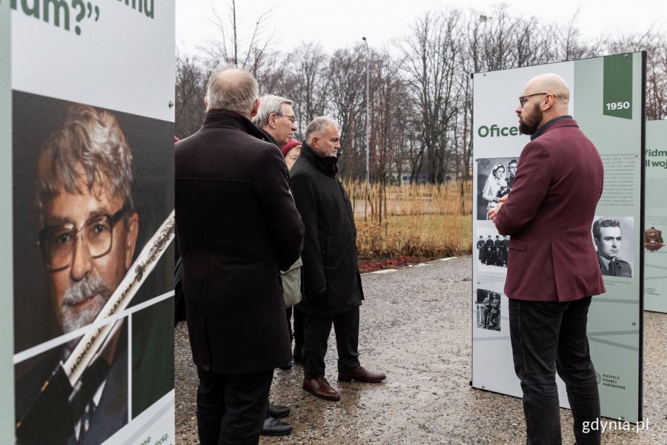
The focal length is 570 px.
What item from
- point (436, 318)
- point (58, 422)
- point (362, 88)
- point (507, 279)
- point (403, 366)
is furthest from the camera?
point (362, 88)

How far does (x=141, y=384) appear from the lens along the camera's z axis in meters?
1.61

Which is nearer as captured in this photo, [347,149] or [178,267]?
[178,267]

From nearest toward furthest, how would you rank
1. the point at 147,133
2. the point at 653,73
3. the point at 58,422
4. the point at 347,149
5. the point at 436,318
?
the point at 58,422 → the point at 147,133 → the point at 436,318 → the point at 347,149 → the point at 653,73

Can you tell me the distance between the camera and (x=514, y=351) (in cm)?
290

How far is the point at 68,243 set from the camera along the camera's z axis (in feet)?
4.17

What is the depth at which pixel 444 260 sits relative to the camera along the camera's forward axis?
441 inches

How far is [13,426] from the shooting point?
45.4 inches

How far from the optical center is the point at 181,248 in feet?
8.07

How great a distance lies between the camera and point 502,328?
3.86m

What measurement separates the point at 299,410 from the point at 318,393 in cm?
23

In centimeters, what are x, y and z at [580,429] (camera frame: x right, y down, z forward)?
(130, 109, 299)

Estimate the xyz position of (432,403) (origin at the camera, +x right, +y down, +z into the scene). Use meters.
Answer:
(0.67, 1.23, 3.87)

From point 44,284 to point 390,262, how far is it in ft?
31.2

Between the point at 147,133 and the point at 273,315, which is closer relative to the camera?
the point at 147,133

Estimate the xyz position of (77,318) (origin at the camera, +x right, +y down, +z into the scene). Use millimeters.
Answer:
(-593, 222, 1316)

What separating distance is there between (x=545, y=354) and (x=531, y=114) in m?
1.23

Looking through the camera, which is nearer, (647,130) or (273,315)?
(273,315)

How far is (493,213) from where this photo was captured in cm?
305

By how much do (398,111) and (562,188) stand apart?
117 ft

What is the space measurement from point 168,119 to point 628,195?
2854mm

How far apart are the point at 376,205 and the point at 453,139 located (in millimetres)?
32413

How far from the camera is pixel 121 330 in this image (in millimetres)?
1499
